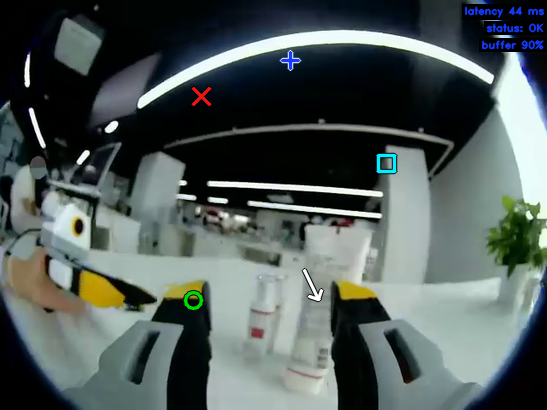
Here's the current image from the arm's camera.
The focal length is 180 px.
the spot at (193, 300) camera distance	8 centimetres.
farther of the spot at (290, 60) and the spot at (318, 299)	The spot at (290, 60).
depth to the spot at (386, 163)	245 centimetres.
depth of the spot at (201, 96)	249 centimetres.
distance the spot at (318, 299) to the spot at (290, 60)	235 centimetres.
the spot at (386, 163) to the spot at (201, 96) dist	322 centimetres.
